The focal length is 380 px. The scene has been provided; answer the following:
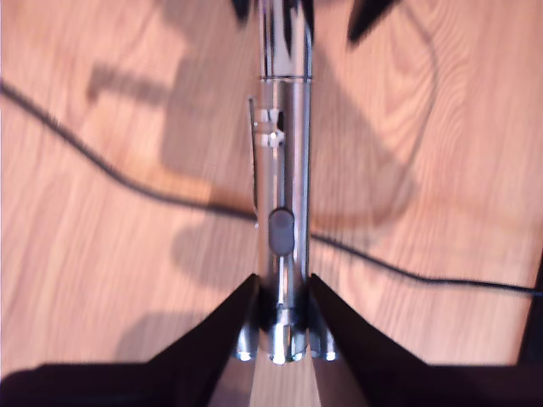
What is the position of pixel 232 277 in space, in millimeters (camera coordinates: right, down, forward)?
(-26, 43, 220)

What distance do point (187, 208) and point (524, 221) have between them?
0.829ft

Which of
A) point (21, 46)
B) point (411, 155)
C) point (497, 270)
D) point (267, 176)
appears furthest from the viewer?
point (497, 270)

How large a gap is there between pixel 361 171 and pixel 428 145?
0.06 metres

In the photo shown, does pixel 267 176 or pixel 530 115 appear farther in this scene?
pixel 530 115

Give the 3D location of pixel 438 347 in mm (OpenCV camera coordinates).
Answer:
(110, 99, 265)

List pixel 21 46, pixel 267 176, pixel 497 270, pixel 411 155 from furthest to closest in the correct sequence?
pixel 497 270, pixel 411 155, pixel 21 46, pixel 267 176

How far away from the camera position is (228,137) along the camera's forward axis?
22.3cm

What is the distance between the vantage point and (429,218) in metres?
0.27

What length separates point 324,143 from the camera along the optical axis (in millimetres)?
243

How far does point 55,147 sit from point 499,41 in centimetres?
31.1

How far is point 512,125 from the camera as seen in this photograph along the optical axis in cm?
29.6

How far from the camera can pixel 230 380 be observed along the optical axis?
0.286ft

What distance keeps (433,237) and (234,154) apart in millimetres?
150

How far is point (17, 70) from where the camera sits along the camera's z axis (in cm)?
18.9

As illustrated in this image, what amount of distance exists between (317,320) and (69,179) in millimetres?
152

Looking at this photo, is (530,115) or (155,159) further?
(530,115)

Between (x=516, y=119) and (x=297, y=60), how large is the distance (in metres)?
0.26

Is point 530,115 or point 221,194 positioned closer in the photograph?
point 221,194

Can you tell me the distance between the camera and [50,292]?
19.1 cm

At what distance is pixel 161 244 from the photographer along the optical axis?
0.21 m

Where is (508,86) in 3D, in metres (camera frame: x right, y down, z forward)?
(0.177, -0.090, 0.296)

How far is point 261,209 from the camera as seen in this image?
119 millimetres
